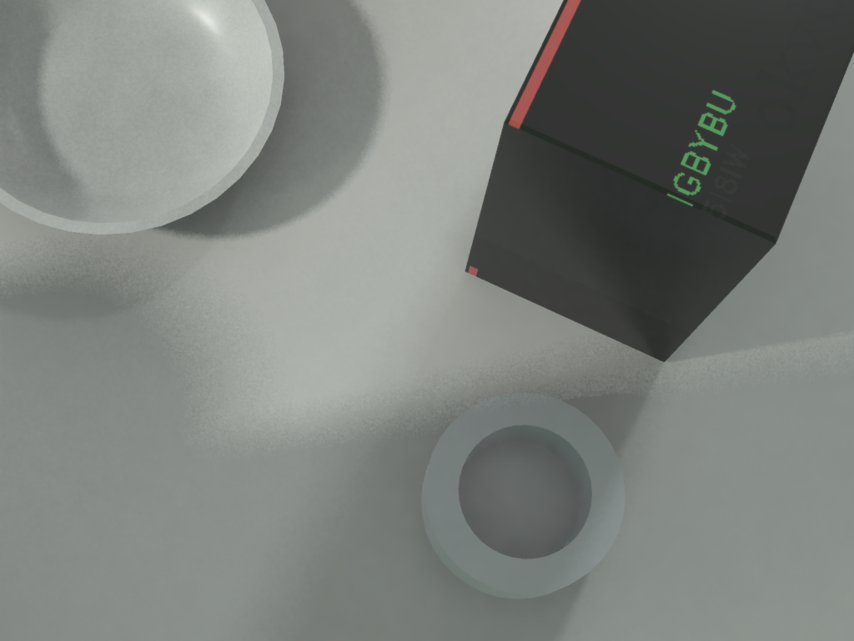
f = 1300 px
So is point column 288, row 401 further from the camera than 5.6 in, would you say? Return a boolean.
Answer:
True
What is the distance between the box seen at column 657, row 157 and point column 295, row 328, measured point to point, in inches? A rough figure will do.
Answer:
5
Tell which is farther away: the box seen at column 657, row 157 or the bowl seen at column 132, row 107.
Answer:
bowl
Is point column 354, row 429 nearer the camera than point column 754, row 262, or is it the reverse?
Answer:
point column 754, row 262
Say whether point column 765, row 273 is located less than 7.1 in from the camera that shot this. Return a boolean.
Answer:
False
distance from camera to point column 388, row 121, in inches? A rough figure will do.
Answer:
14
So how far away from us is point column 584, row 309 in this picture, in inches? A rough figure will do.
Answer:
13
Estimate depth: point column 295, row 328. Measure in inches. A rough figure will do.
Answer:
13
